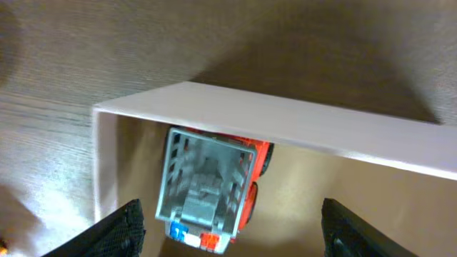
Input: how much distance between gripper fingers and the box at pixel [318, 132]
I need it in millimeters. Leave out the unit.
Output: 49
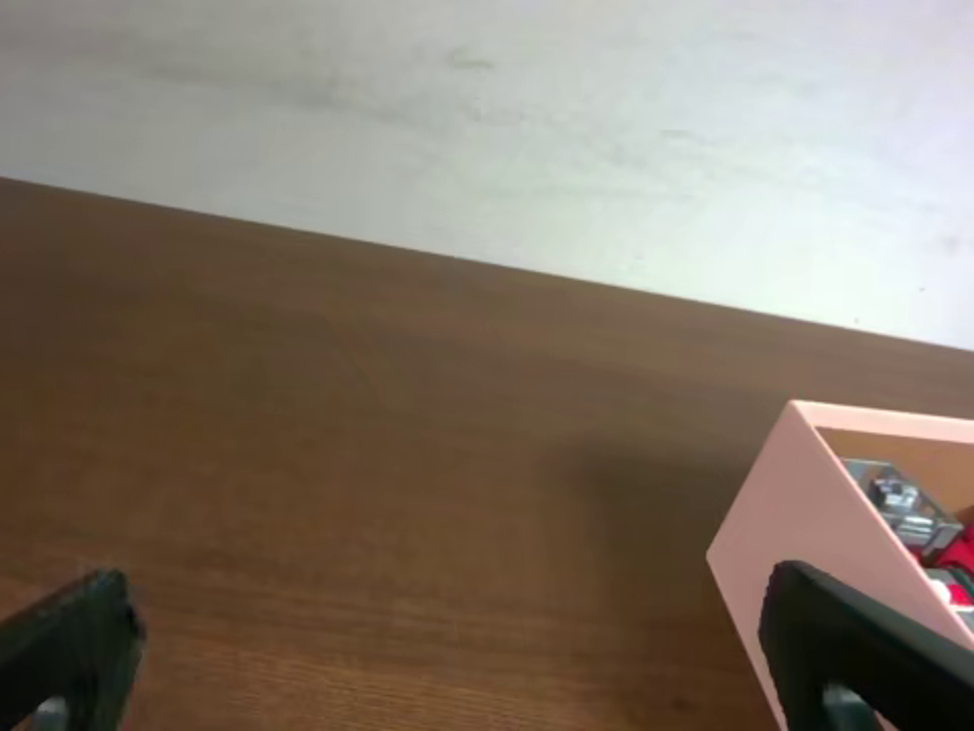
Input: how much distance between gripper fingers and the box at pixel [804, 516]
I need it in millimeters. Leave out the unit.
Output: 229
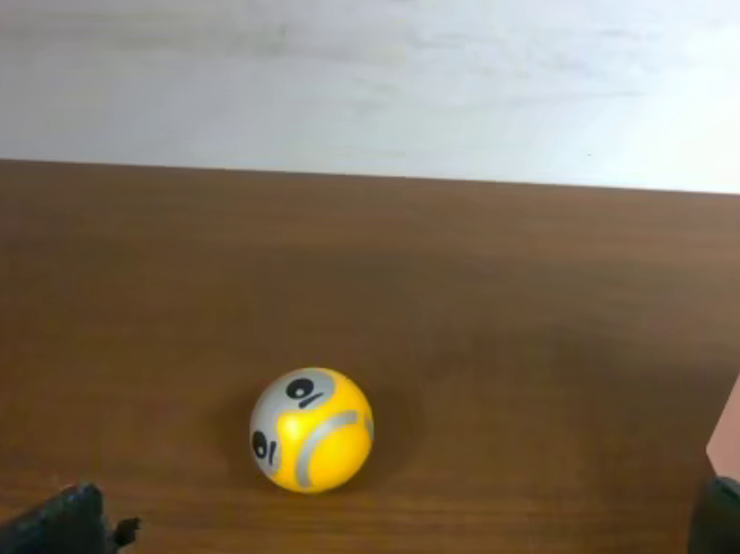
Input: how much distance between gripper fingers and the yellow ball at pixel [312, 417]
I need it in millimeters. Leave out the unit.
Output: 185
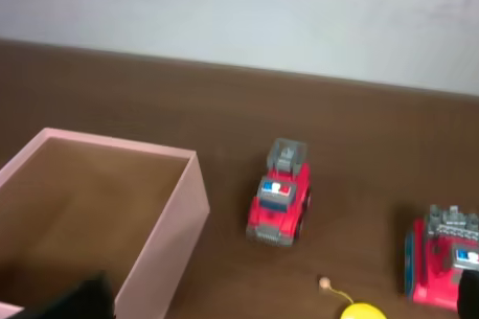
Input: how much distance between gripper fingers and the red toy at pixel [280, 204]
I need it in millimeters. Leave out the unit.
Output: 271
